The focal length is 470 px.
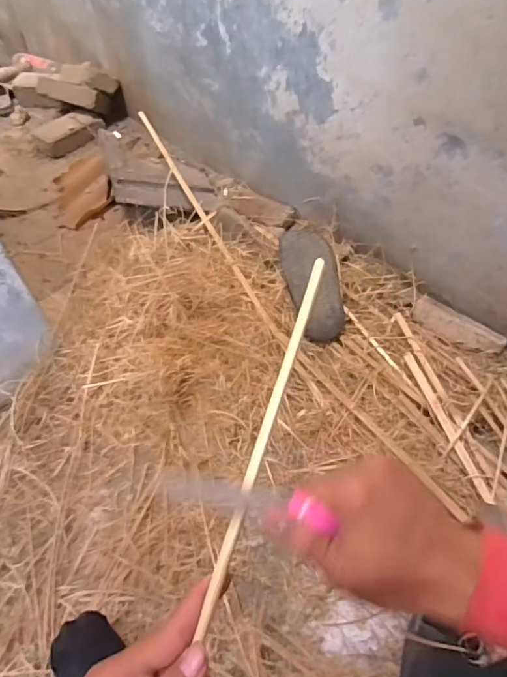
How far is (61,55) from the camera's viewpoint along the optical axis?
1660 mm

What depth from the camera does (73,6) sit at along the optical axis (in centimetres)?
145.1

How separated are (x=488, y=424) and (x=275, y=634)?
0.524 m

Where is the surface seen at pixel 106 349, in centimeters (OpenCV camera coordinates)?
(-29.3, 1.9, 97.0)

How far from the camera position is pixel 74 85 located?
4.801ft

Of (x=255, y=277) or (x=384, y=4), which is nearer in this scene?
(x=384, y=4)

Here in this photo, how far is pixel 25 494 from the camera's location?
87.9cm

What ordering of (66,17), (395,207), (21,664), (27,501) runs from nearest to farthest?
(21,664)
(27,501)
(395,207)
(66,17)

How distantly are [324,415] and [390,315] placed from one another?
0.293 meters

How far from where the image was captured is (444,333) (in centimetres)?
105.3

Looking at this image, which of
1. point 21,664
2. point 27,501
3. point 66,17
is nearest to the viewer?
point 21,664

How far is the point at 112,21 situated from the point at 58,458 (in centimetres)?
123.2

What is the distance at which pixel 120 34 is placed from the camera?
137.0 cm

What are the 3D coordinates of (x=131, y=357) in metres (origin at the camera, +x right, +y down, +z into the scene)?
(-0.245, 0.035, 0.974)

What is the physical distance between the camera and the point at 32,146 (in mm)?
1488

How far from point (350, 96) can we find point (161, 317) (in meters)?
0.601

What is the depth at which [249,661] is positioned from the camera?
68.8cm

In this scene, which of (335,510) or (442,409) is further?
(442,409)

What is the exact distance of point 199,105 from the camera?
1293 millimetres

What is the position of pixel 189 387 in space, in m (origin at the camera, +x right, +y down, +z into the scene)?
(-0.132, 0.100, 1.005)

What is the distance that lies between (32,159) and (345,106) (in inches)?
39.11

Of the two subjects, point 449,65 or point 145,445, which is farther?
point 145,445

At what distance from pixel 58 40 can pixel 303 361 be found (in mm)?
1482
